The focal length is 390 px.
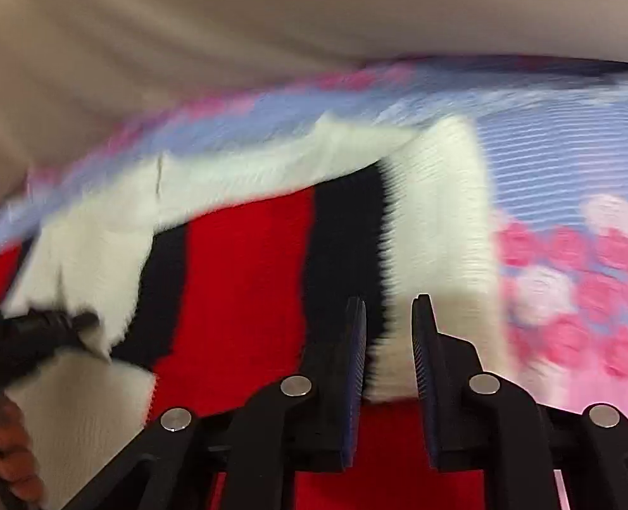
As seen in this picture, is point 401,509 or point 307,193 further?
point 307,193

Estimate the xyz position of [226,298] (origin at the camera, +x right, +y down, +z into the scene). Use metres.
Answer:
(-0.054, 0.027, 0.233)

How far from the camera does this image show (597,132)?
200 millimetres

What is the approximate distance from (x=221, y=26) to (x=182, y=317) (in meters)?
0.27

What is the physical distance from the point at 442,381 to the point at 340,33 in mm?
321

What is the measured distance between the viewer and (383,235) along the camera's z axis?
0.695ft

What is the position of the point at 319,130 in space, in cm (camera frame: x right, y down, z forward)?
(0.3, -9.7, 29.6)

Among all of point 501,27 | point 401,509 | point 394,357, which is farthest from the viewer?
point 501,27

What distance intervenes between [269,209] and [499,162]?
0.503 feet

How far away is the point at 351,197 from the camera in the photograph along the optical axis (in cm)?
23.5

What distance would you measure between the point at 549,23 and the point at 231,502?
32.5 centimetres

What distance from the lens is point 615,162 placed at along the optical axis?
0.602ft

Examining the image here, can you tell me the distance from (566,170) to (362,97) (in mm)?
192

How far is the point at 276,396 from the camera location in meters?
0.08

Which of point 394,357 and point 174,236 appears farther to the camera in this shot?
point 174,236

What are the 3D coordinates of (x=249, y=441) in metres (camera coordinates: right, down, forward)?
(-0.014, 0.036, 0.069)

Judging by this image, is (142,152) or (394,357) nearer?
(394,357)

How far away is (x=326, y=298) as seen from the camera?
0.676 ft

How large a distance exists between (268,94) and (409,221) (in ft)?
0.85

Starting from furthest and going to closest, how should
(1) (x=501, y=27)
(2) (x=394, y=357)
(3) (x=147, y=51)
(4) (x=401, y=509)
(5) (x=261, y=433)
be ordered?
1. (3) (x=147, y=51)
2. (1) (x=501, y=27)
3. (2) (x=394, y=357)
4. (4) (x=401, y=509)
5. (5) (x=261, y=433)

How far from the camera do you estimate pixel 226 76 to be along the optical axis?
0.40 m

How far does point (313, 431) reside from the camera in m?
0.07

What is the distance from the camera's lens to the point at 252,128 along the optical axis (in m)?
0.36
